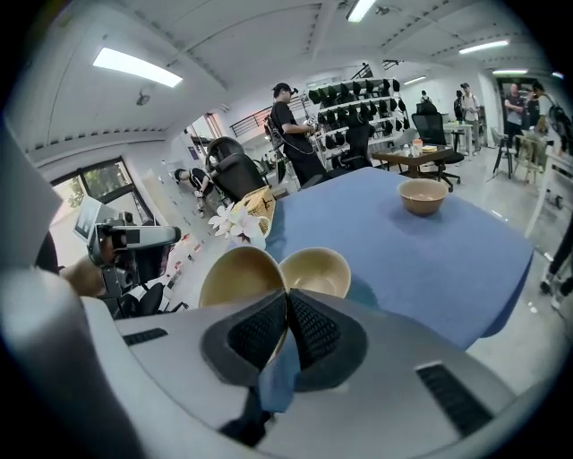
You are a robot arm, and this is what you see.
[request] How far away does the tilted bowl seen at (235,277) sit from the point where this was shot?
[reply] Looks like 14 cm.
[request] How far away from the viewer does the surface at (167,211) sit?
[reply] It's roughly 203 cm from the lens.
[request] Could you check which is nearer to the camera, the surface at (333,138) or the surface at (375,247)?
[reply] Going with the surface at (375,247).
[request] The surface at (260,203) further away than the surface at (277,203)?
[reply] No.
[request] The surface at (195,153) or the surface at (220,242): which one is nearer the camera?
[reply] That would be the surface at (220,242).
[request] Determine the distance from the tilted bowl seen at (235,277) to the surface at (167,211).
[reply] I'd say 293 cm.
